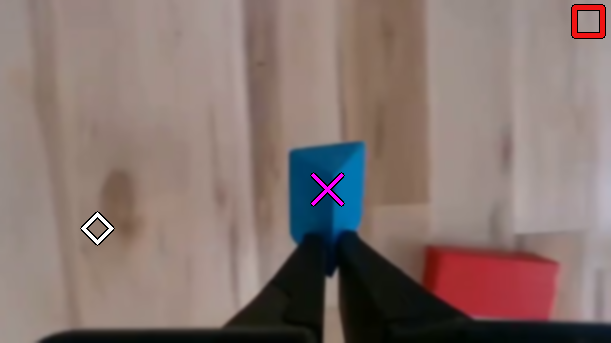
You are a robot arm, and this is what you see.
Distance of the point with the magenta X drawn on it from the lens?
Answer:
Roughly 101 mm.
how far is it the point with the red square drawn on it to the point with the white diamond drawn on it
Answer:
Roughly 265 mm.
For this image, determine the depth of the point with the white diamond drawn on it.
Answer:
Roughly 180 mm.
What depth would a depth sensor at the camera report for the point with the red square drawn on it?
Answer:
Roughly 196 mm.
